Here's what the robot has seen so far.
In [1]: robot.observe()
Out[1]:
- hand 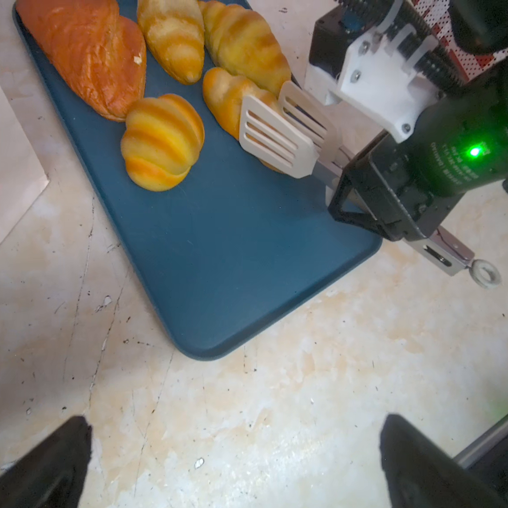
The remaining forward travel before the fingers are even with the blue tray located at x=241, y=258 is 7.9 inches.
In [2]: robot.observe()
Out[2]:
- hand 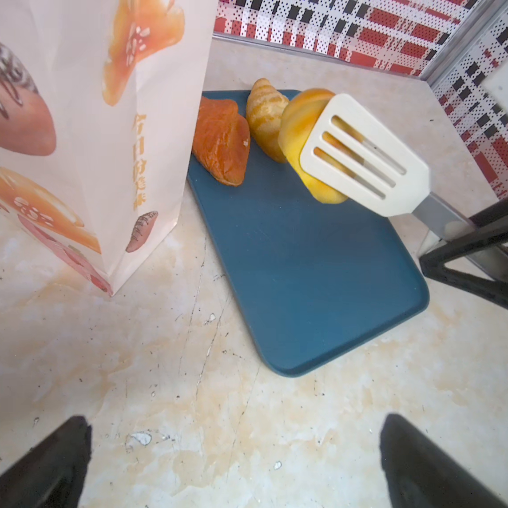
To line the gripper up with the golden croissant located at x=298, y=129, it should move 1.8 inches right and 2.8 inches up.
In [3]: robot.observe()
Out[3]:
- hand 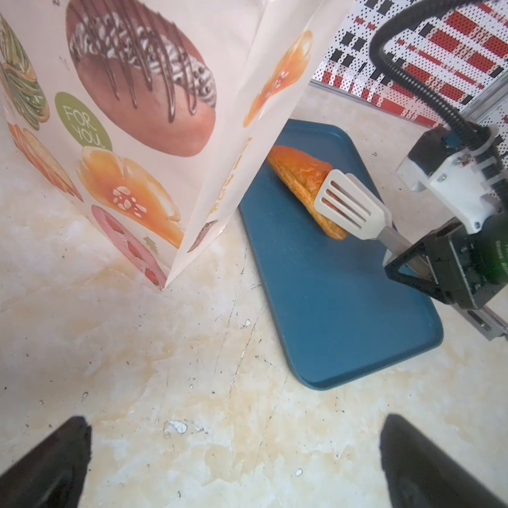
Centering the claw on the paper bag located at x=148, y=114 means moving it 1.6 inches left and 3.2 inches up.
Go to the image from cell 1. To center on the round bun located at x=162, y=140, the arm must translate left.
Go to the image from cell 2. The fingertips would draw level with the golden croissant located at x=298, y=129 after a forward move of 6.5 inches.
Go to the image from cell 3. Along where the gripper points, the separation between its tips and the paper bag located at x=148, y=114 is 3.9 inches.
